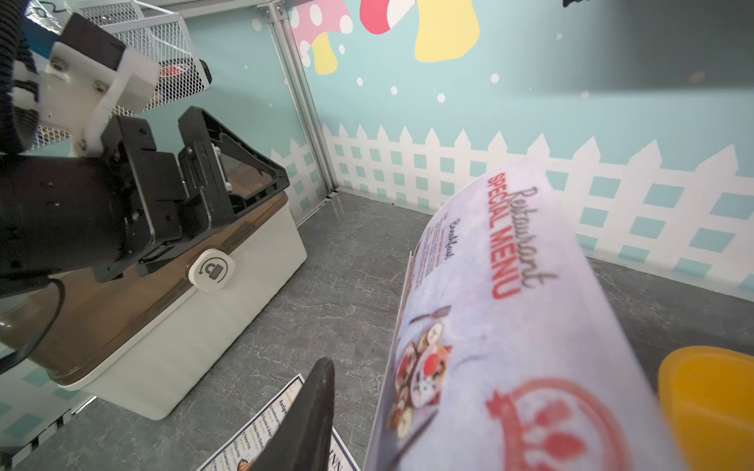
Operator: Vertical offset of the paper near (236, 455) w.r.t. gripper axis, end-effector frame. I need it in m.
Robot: down by 0.271 metres
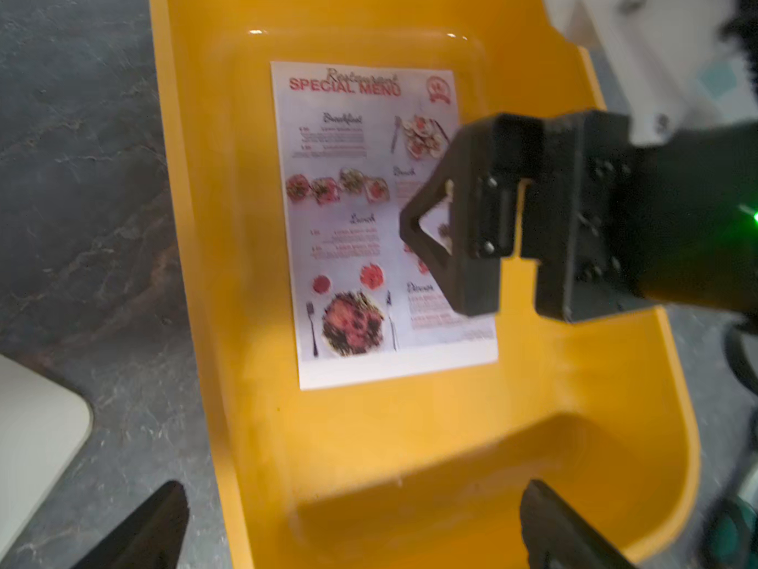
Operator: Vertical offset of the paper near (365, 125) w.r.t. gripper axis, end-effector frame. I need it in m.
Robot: up by 0.069 metres
